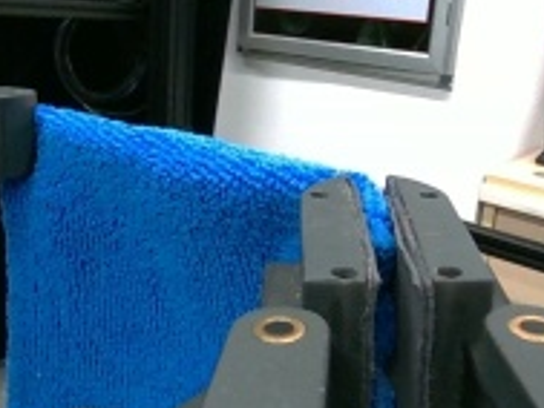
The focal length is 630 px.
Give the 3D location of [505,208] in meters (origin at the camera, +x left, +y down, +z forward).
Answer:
(-0.514, 0.010, 1.344)

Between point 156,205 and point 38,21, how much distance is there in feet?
4.606

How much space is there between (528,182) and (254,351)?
4.494 ft

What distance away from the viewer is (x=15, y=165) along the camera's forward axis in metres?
0.185

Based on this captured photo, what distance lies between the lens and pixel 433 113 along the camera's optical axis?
55.44 inches

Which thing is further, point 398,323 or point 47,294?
point 47,294

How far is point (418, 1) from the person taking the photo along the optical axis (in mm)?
1372

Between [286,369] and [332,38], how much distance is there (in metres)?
1.543

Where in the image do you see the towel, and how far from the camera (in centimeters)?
[136, 277], 17.2 centimeters

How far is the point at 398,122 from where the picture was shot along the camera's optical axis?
1.469 metres

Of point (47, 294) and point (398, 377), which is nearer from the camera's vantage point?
point (398, 377)

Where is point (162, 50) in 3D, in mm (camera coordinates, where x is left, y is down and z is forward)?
(259, -370, 1511)

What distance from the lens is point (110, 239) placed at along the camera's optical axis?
17.6cm

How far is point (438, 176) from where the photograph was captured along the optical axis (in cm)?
142.9

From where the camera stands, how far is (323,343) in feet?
0.223

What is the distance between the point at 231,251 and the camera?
0.463ft

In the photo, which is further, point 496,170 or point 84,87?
point 84,87

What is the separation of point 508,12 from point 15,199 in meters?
1.360
